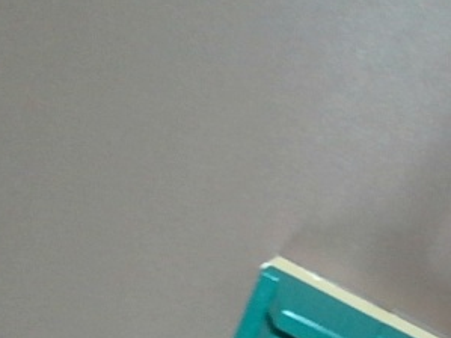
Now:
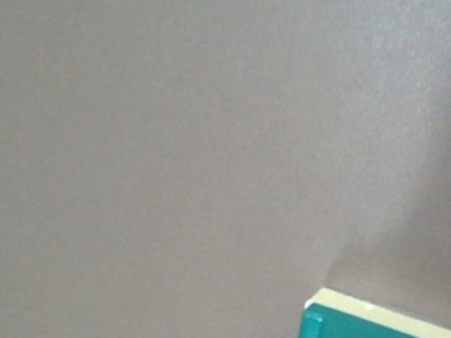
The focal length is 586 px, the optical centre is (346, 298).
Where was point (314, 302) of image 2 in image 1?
[270, 265]
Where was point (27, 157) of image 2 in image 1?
[18, 94]
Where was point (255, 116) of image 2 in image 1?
[243, 97]
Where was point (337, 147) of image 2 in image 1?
[311, 136]
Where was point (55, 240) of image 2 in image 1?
[30, 176]
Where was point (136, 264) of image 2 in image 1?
[107, 210]
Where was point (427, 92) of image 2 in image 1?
[395, 104]
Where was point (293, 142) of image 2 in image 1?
[273, 125]
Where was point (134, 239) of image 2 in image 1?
[110, 187]
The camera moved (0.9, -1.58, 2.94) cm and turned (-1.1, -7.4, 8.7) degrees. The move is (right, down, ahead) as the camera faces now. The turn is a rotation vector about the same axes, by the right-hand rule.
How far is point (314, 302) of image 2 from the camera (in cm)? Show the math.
Same point in image 1: (270, 265)
Lens distortion: small
Without the rotation = (270, 265) rotated by (1.1, 7.4, -8.7) degrees = (341, 260)
Parallax in y = 260 - 302 = -42 px
Pixels from centre = 260 - 298 = -38 px
Depth = (focal length * move down - pixels from centre * move ahead) / parallax = (586 * (-1.58) - (-38) * 2.94) / (-42) = (-925.88 - (-111.72)) / (-42) = -814.16 / (-42) = 19.4 cm
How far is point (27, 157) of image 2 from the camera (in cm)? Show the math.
Same point in image 1: (18, 94)
Lens distortion: small
Without the rotation = (18, 94) rotated by (1.1, 7.4, -8.7) degrees = (84, 138)
Parallax in x = 84 - 27 = 57 px
Pixels from centre = 84 - 346 = -262 px
Depth = (focal length * move right - pixels from centre * move ahead) / parallax = (586 * 0.9 - (-262) * 2.94) / 57 = (527.4 - (-770.28)) / 57 = 1297.68 / 57 = 22.8 cm
